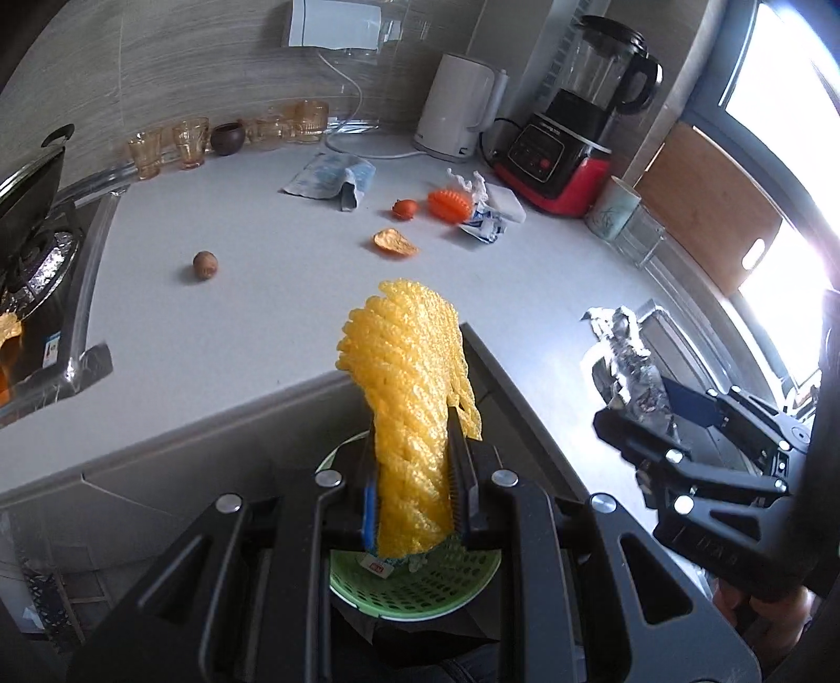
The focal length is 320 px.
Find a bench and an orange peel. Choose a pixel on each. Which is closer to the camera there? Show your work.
Bench: pixel (237, 316), depth ≈ 28.8 cm
Orange peel: pixel (395, 242), depth ≈ 39.8 cm
Comparison: 28.8 < 39.8
Closer: bench
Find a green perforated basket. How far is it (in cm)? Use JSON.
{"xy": [420, 589], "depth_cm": 39.9}
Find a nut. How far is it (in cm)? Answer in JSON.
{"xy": [205, 266], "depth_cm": 28.9}
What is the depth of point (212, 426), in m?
0.249
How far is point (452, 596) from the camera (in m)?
0.321
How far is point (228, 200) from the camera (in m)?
0.396
